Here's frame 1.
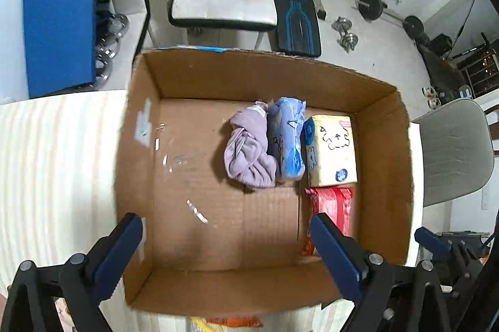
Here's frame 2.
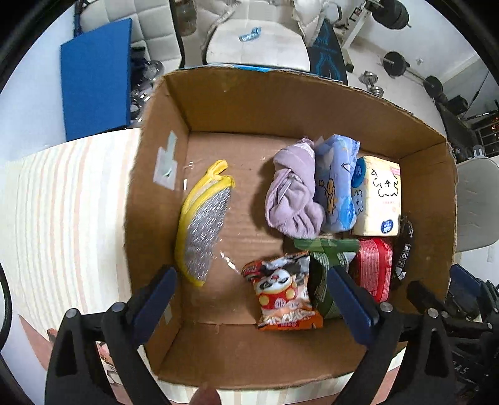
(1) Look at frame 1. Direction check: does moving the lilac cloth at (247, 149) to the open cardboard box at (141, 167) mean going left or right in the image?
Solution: left
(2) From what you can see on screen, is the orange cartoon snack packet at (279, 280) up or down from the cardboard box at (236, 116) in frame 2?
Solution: down
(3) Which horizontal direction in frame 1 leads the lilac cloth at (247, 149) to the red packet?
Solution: right
